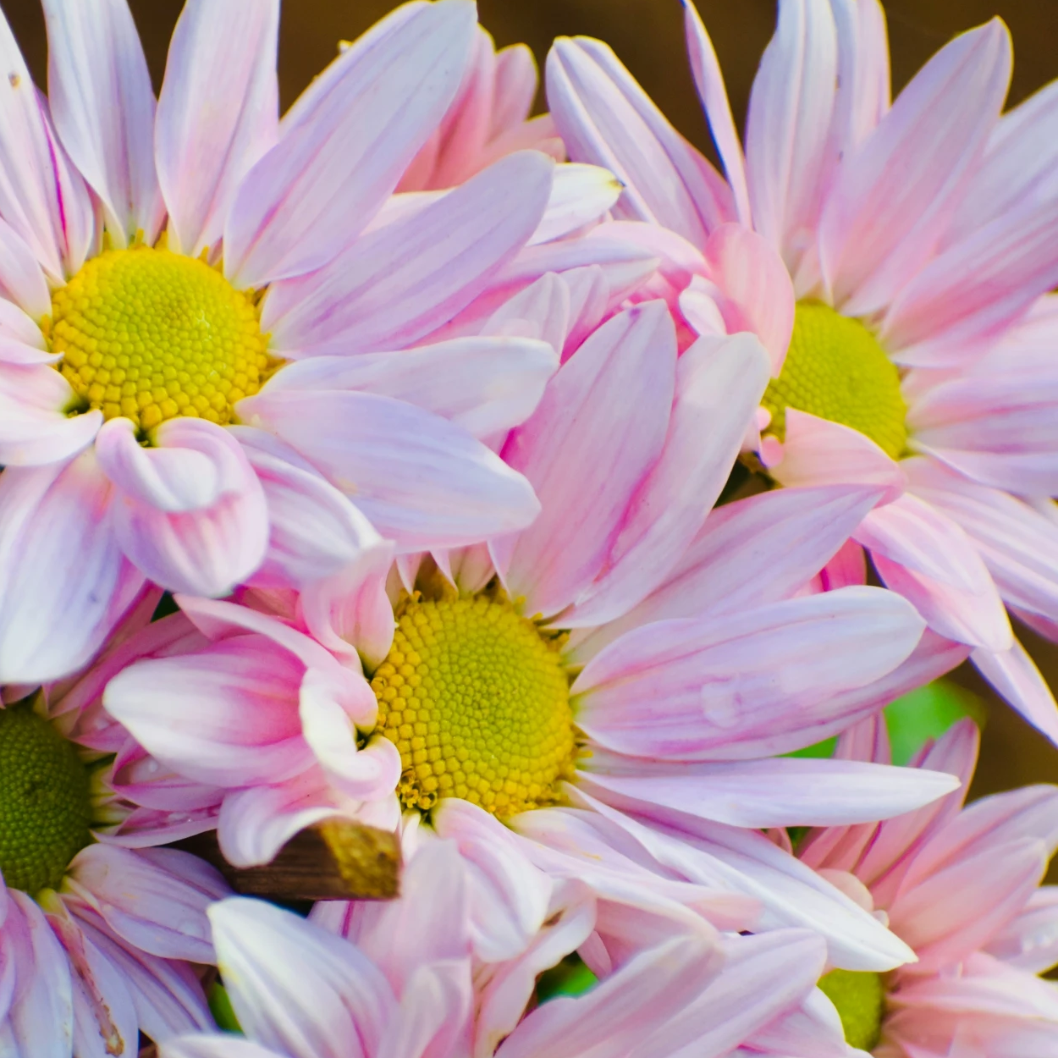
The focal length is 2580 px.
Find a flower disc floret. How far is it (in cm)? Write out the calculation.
Position in the image: (476, 707)
Opposite edges: (428, 601), (521, 808)
Apparent size = sqrt((521 - 428)**2 + (808 - 601)**2) = 227 px
Real size ~ 1.5 cm
Distance from the camera = focal length * real size / apparent size = 2580 * 1.5 / 227 = 17.0 cm
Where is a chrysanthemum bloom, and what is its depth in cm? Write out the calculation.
Position in the image: (565, 649)
Opposite edges: (130, 726), (906, 601)
Apparent size = sqrt((906 - 130)**2 + (726 - 601)**2) = 786 px
Real size ~ 5.2 cm
Distance from the camera = focal length * real size / apparent size = 2580 * 5.2 / 786 = 17.1 cm
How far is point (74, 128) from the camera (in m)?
0.17
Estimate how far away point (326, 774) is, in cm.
15.4
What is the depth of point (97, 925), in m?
0.17
